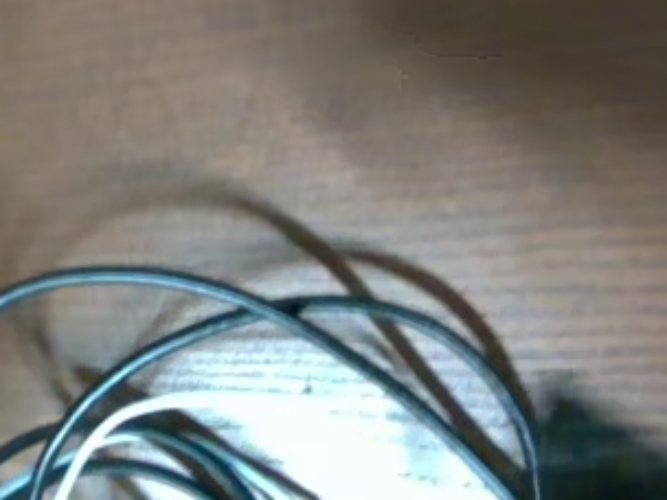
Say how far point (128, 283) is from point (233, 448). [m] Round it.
That's roughly 0.06 meters.
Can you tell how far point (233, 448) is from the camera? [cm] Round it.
Roughly 21 centimeters.
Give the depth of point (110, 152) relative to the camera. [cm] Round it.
Around 20 centimeters.
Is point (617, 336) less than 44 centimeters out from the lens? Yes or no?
yes
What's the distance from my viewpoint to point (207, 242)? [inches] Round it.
The camera is 8 inches from point (207, 242).
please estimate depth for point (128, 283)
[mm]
About 203 millimeters from the camera.
